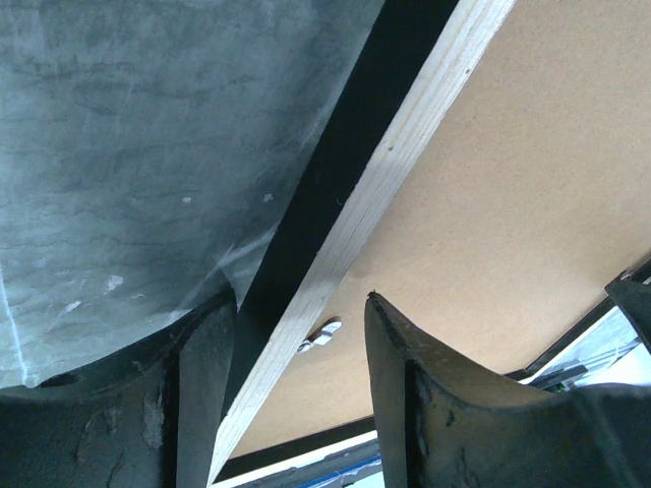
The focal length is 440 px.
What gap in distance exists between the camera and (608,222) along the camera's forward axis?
0.792 ft

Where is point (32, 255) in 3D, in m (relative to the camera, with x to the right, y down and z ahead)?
(-0.070, 0.003, 0.103)

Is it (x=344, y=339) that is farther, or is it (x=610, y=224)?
(x=610, y=224)

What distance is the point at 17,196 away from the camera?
0.300 ft

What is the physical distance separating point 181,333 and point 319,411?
6.52 inches

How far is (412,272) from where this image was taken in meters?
0.18

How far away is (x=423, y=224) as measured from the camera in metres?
0.16

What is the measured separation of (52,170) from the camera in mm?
91

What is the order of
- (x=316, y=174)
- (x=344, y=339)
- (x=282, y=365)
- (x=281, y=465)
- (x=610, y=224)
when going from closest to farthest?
(x=316, y=174)
(x=282, y=365)
(x=344, y=339)
(x=610, y=224)
(x=281, y=465)

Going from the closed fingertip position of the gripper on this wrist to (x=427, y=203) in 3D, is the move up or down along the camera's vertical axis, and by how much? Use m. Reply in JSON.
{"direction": "up", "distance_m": 0.032}

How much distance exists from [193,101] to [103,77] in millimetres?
18

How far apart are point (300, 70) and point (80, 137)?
0.164 feet

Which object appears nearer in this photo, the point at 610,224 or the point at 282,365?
the point at 282,365

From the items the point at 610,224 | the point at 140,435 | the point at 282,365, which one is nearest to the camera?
the point at 140,435

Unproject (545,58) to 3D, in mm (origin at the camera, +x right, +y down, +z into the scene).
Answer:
(64, -54, 128)

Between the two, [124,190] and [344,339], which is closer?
[124,190]

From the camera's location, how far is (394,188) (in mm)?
119

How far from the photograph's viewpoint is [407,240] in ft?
0.53

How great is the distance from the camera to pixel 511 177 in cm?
16.4

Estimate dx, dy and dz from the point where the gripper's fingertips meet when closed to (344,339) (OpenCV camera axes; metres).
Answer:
(0.018, 0.024, 0.046)

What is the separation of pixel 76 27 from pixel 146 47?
0.01 metres

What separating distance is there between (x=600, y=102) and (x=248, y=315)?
5.68 inches

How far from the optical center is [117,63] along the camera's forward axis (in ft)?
0.27

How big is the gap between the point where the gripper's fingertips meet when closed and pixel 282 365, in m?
0.03

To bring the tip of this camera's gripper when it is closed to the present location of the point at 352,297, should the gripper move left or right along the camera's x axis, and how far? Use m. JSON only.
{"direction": "right", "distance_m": 0.020}

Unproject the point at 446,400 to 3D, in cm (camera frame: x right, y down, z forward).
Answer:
(1.7, 2.2, 6.2)

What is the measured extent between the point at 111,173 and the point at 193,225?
0.090ft
